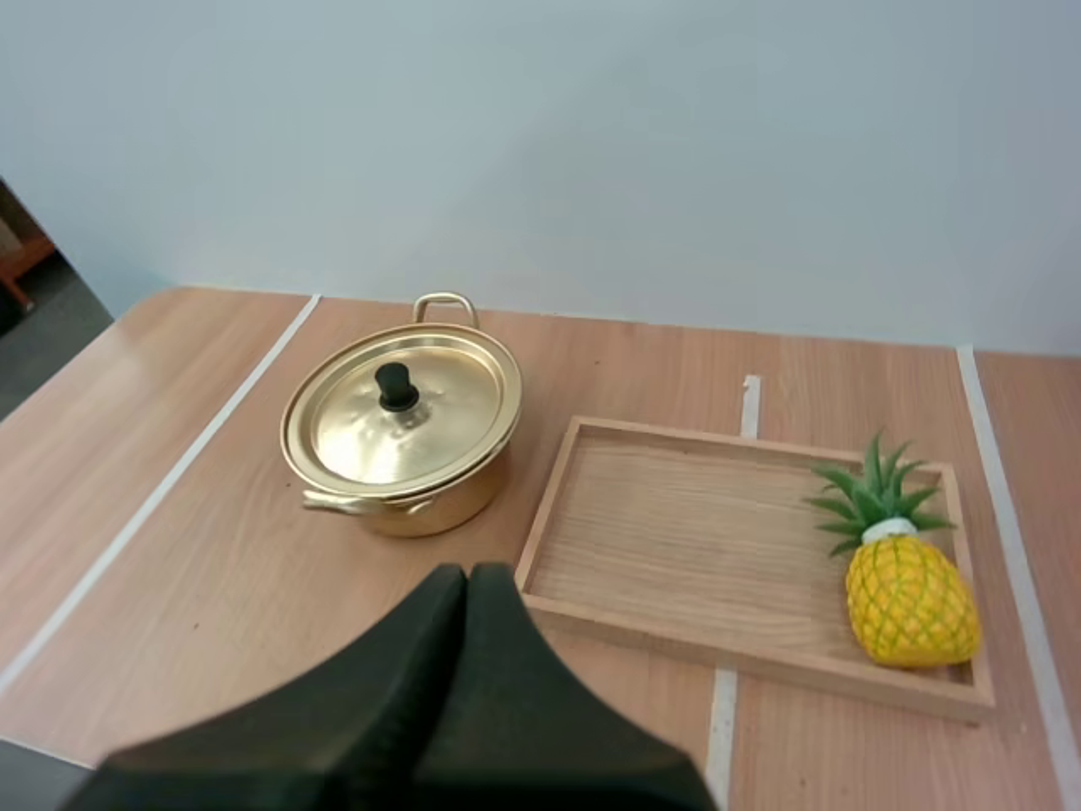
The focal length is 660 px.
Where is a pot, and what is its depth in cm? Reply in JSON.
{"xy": [399, 426], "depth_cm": 43.9}
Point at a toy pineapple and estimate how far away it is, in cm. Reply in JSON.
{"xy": [914, 617], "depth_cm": 32.2}
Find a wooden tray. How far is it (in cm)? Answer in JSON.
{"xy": [678, 544], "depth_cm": 42.8}
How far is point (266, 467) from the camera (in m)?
0.529
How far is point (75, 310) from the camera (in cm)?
204.7
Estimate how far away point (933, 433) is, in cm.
47.6
